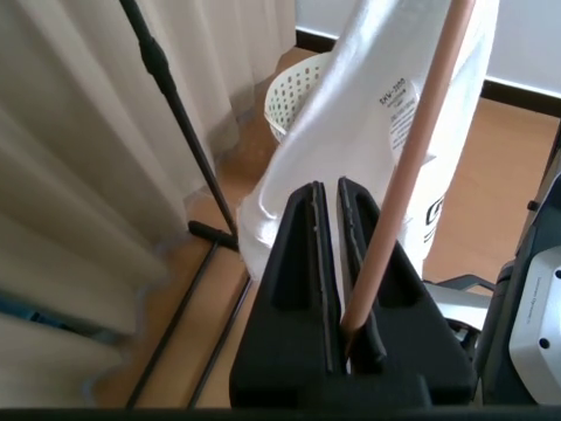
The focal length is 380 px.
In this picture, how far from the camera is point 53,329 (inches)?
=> It's about 34.0 inches away.
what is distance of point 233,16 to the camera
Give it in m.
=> 1.090 meters or so.
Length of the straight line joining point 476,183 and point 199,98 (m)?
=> They're about 1.024 meters apart.
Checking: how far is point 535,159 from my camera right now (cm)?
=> Approximately 138.4 centimeters.
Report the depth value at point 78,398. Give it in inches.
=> Approximately 43.2 inches.
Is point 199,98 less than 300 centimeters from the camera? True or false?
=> True.
